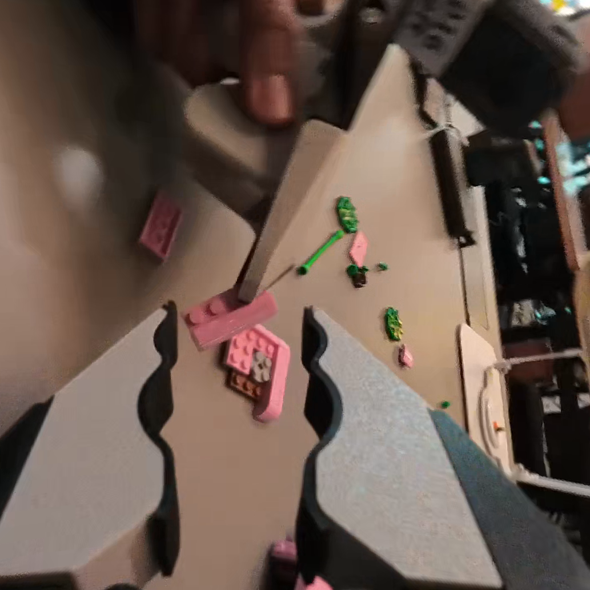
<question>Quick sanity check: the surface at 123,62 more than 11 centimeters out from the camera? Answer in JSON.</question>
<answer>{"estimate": true}</answer>
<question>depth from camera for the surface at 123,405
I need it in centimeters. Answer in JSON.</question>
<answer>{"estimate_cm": 8.7}</answer>
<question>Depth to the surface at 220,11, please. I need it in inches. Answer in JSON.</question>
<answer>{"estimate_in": 7.4}</answer>
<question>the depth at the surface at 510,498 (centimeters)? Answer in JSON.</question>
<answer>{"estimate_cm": 7.5}</answer>
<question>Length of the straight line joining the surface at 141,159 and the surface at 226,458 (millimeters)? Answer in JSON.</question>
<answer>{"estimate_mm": 144}</answer>
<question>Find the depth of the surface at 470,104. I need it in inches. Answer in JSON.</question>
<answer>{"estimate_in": 9.6}</answer>
